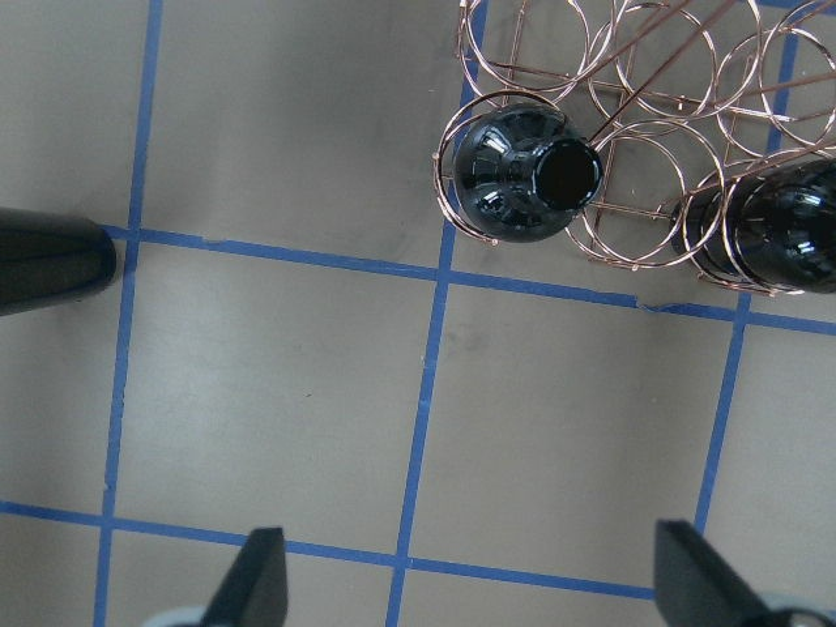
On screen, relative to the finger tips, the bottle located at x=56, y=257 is higher.
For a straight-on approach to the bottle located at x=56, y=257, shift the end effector 25 cm left and 7 cm up.
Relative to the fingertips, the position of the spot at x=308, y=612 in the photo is lower.
